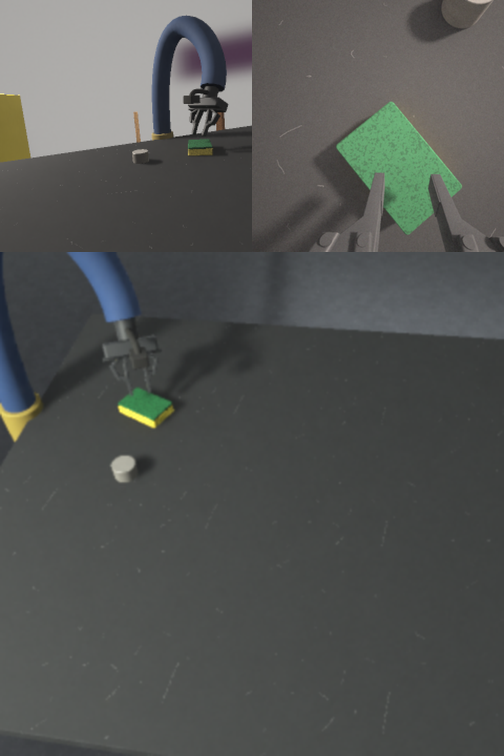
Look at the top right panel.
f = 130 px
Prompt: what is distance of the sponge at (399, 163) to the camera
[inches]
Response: around 4.6 in

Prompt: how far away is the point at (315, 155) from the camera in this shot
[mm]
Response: around 150 mm

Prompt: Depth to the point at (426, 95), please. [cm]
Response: around 14.1 cm

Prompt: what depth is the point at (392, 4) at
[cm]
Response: around 15.0 cm

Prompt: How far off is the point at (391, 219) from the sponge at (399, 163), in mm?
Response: around 68 mm

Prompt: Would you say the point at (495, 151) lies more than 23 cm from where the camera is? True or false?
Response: false

